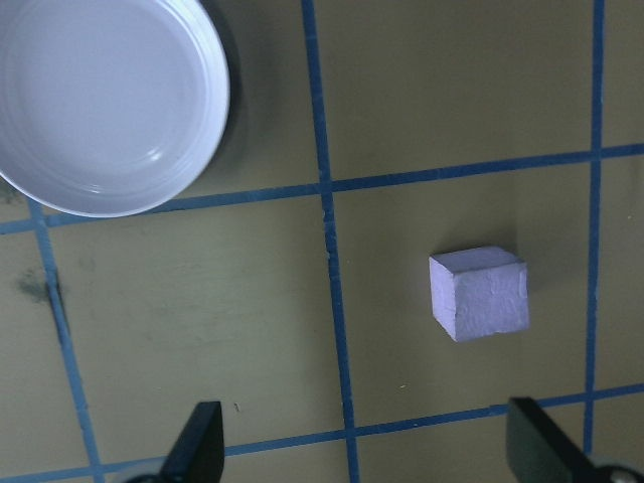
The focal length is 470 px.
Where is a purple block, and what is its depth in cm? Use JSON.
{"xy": [479, 284], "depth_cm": 36.2}
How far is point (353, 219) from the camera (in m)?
0.405
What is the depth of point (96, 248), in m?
0.392
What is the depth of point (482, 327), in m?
0.371
